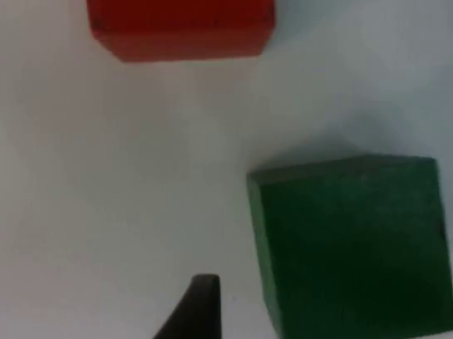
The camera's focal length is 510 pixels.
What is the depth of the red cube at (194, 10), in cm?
13.0
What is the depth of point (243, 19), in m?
0.132
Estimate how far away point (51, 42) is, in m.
0.177
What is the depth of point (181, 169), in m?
0.181
